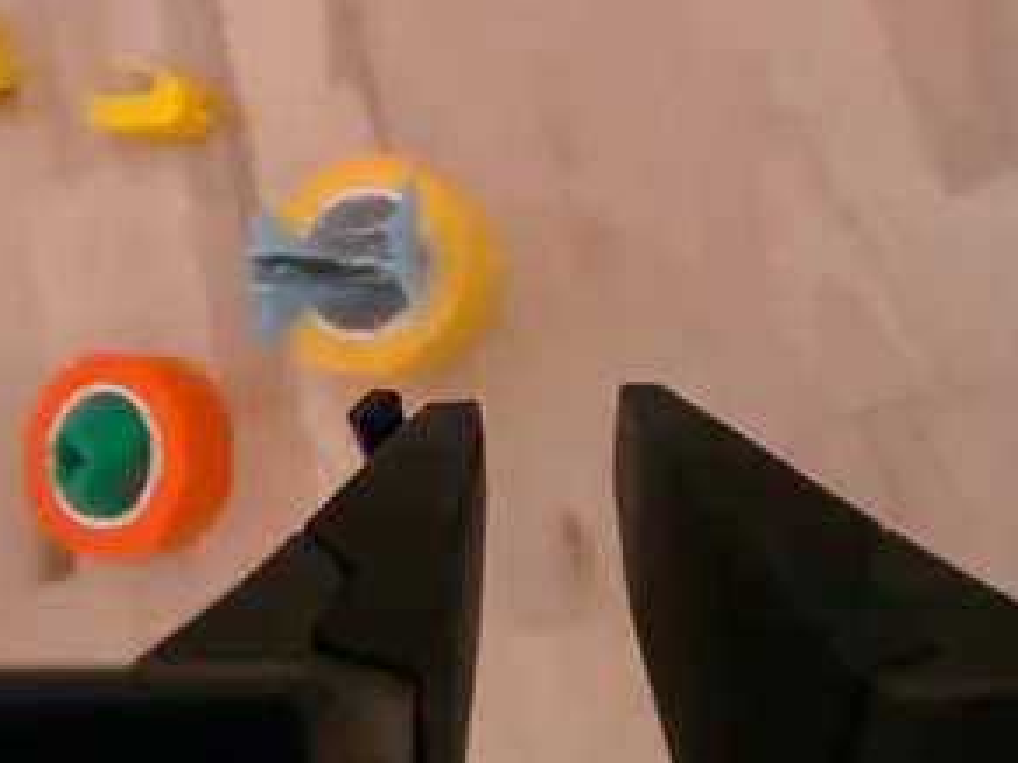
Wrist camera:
Let's figure out how wide the orange tape roll at x=131, y=453 is.
[A] 3.7 in
[B] 5.4 in
[C] 2.5 in
=> C
What's the depth to the orange tape roll at x=131, y=453?
[A] 13.0 in
[B] 2.8 in
[C] 6.1 in
=> A
